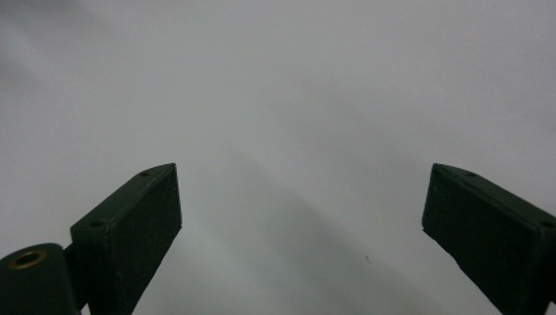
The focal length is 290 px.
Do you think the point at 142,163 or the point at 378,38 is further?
the point at 378,38

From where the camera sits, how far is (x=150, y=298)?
0.125 metres

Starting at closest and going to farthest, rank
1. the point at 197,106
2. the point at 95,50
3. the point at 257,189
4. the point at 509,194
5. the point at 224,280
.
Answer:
the point at 509,194 < the point at 224,280 < the point at 257,189 < the point at 197,106 < the point at 95,50

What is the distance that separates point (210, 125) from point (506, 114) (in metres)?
0.188

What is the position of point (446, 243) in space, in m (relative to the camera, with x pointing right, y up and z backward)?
(0.052, -0.026, -0.087)

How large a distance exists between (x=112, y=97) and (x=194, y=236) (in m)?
0.109

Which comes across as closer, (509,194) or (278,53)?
(509,194)

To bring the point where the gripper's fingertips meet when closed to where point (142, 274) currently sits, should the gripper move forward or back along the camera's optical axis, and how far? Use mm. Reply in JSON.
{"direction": "back", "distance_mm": 40}

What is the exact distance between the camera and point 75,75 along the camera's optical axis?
0.620 ft

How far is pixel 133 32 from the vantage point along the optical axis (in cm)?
21.1

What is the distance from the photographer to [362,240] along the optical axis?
0.460ft

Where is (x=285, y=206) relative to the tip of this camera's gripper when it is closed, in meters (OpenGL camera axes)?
(-0.005, -0.017, -0.035)

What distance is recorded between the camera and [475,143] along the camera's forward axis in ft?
0.558

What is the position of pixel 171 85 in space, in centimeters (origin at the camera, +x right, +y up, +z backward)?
(-6.9, 4.7, -18.6)

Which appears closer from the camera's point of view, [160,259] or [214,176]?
[160,259]

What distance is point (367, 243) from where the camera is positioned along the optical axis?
5.50 inches

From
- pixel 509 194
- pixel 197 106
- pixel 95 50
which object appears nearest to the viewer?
pixel 509 194

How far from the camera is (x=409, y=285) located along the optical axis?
0.131 meters

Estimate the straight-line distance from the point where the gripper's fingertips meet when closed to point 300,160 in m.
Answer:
0.050

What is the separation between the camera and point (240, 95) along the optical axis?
18.4 cm

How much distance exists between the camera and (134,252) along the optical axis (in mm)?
69

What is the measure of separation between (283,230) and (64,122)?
0.146m

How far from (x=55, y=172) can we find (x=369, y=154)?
6.86 inches

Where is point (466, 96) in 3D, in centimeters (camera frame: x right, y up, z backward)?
(12.6, 4.1, -18.9)

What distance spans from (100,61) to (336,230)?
0.192 metres

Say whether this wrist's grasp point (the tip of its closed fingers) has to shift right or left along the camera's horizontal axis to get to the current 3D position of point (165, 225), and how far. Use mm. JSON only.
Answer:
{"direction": "left", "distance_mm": 43}
